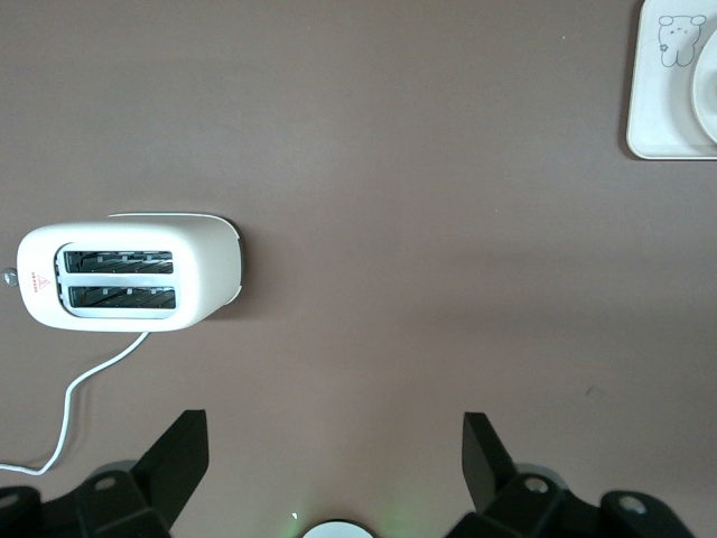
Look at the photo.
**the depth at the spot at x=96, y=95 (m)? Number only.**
0.618

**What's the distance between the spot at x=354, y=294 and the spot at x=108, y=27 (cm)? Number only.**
51.1

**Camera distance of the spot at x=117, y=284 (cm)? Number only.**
51.5

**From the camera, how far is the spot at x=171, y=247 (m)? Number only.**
0.496

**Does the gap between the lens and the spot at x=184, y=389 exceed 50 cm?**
yep

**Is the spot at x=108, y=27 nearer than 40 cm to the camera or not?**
nope

